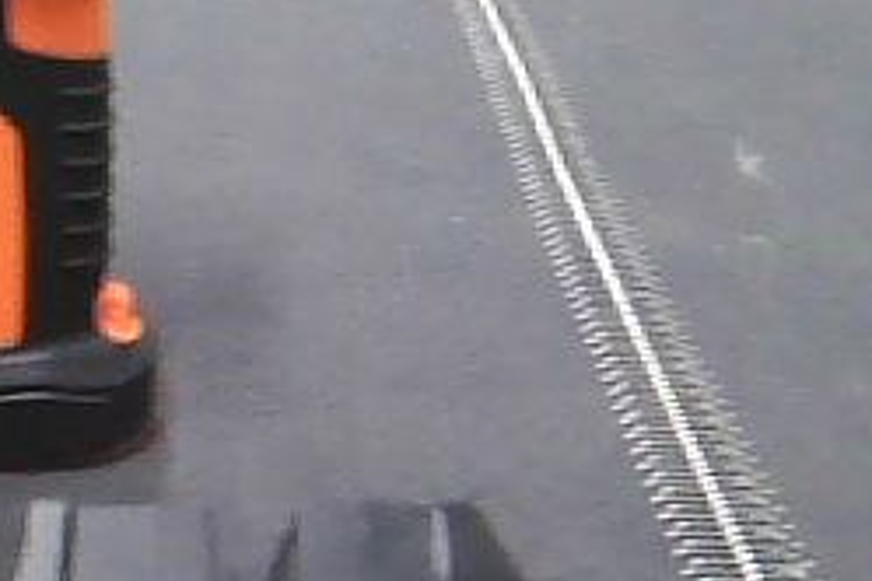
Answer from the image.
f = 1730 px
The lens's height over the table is 23.1 centimetres.
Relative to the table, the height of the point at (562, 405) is 0.0 centimetres.
